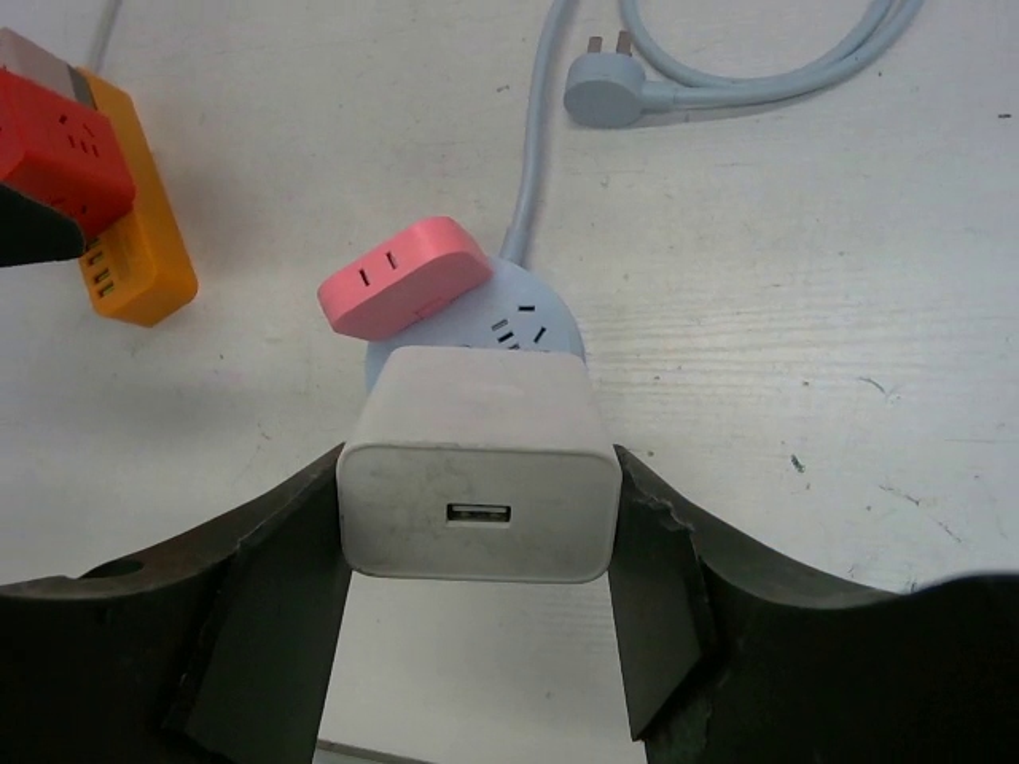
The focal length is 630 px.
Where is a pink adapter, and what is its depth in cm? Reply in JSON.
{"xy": [405, 279], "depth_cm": 23.7}
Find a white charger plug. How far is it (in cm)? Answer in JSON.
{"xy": [480, 473], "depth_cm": 11.4}
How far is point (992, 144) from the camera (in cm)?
25.5
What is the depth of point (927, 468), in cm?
25.2
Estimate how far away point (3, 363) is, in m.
0.415
